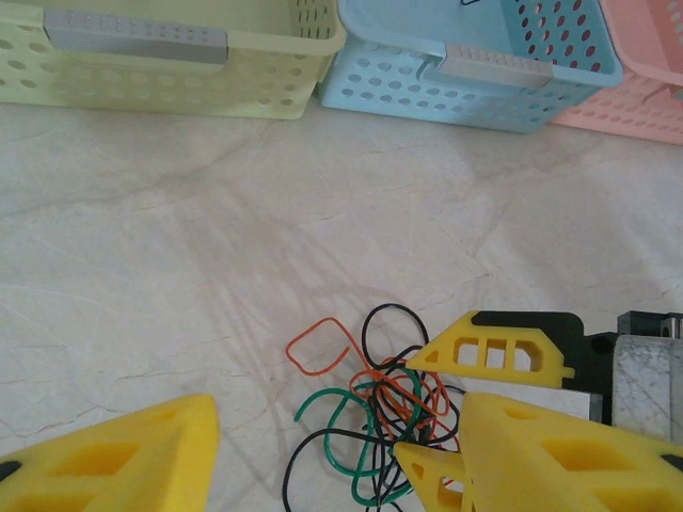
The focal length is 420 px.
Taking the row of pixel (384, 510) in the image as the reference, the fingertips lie above it.
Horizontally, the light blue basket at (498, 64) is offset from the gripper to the right.
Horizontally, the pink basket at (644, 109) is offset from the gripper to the right.
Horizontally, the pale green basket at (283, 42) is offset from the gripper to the left.
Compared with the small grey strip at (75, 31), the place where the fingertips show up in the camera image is lower.
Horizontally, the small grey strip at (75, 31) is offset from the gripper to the left.
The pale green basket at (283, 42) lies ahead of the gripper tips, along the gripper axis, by 17 cm.
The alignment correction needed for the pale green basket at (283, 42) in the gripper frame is 3 cm left and 8 cm up.
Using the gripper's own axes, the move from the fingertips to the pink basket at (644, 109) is 26 cm right, 3 cm up and 30 cm forward.
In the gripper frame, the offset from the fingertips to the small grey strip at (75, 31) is 12 cm left, 8 cm up and 14 cm forward.
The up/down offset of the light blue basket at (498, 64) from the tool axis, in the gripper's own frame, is 7 cm up.
